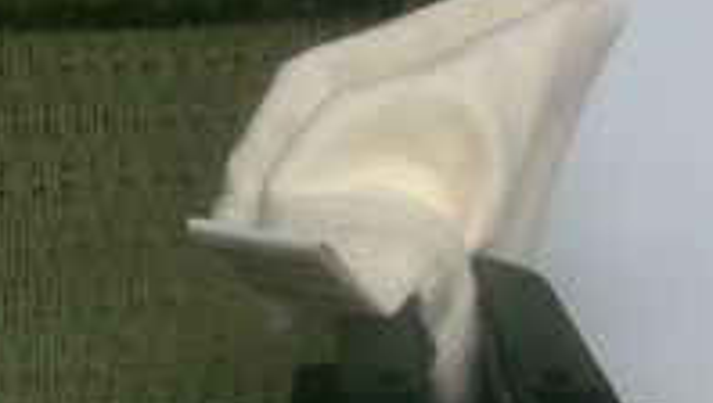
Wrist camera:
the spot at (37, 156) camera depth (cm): 34
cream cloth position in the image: (448, 131)
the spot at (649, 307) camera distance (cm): 37
